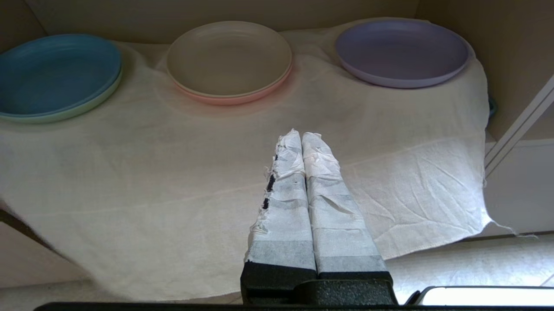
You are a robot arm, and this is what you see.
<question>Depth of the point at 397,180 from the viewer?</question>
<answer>411 mm</answer>
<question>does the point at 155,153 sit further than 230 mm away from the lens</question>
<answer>Yes</answer>
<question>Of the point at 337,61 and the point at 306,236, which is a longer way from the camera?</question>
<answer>The point at 337,61</answer>
